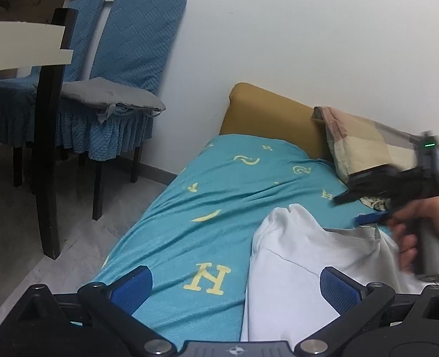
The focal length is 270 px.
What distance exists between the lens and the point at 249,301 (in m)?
0.244

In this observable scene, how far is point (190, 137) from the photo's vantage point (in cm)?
120.4

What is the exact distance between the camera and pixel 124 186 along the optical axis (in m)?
1.187

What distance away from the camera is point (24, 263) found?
2.042 ft

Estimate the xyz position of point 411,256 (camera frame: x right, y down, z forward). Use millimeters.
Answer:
(229, 89, 245)

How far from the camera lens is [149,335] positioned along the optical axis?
2.45 inches

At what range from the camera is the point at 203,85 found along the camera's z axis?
3.675ft

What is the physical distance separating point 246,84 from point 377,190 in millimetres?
831

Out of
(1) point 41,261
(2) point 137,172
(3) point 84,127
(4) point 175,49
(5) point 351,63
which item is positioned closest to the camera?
(1) point 41,261

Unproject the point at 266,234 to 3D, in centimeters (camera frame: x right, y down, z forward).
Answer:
(6.5, 7.7, 35.6)

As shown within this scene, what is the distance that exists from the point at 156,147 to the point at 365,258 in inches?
42.23

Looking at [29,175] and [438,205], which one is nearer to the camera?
[438,205]

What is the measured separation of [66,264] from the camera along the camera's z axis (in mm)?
694

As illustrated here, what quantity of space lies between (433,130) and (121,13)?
5.212 feet

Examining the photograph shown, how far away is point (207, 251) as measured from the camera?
1.048 ft

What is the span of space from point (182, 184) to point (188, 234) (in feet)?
0.531

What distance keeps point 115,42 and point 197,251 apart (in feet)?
3.649

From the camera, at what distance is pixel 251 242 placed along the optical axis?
362 millimetres

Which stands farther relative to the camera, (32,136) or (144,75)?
(144,75)

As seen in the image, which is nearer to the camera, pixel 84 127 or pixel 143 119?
pixel 84 127

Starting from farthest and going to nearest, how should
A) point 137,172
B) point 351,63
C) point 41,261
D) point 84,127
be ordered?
1. point 137,172
2. point 351,63
3. point 84,127
4. point 41,261

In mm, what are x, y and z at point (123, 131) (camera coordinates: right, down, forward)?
(-349, -174, 916)

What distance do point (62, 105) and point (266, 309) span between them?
0.854 meters
